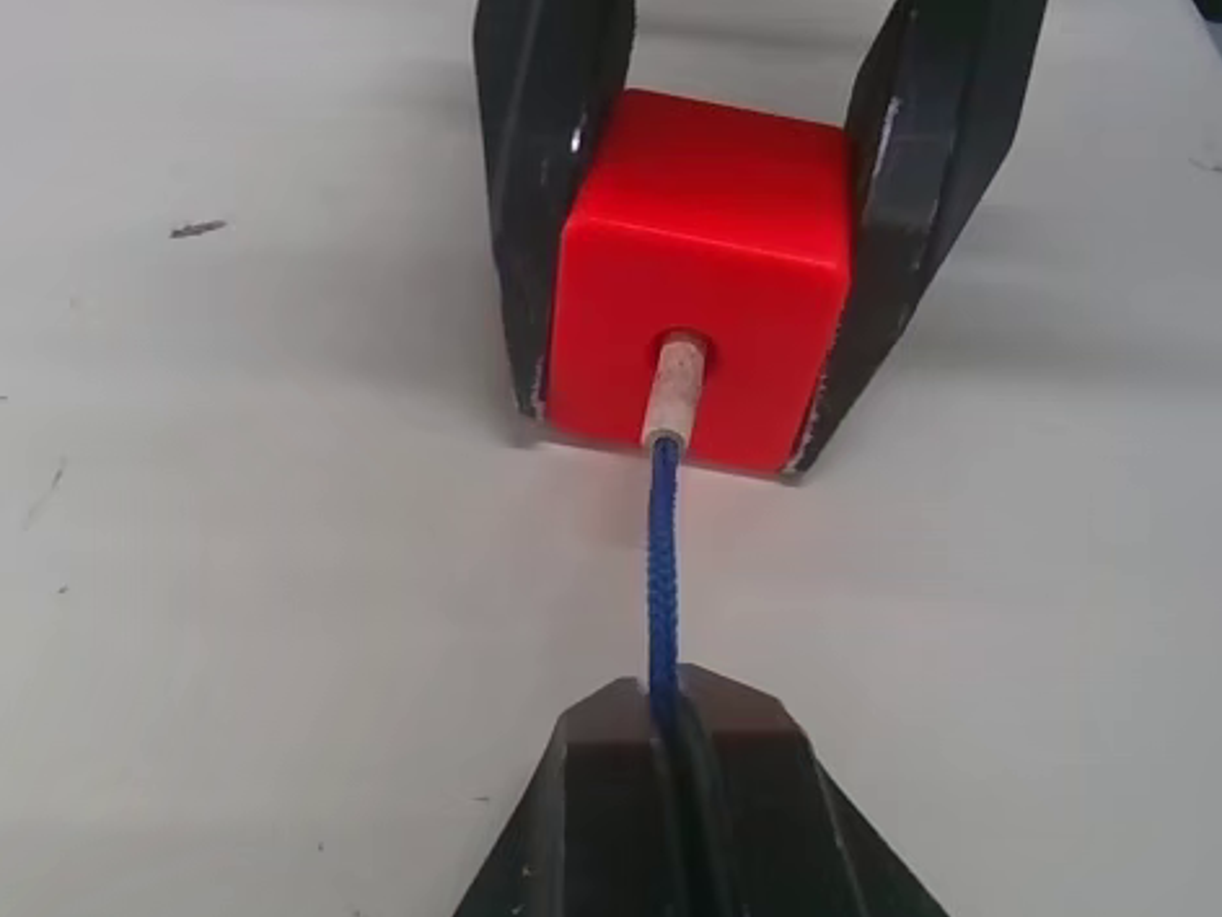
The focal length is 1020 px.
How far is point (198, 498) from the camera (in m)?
0.118
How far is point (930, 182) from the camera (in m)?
0.105
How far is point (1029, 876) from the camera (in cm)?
9.7
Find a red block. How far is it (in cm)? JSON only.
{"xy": [708, 224], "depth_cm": 10.2}
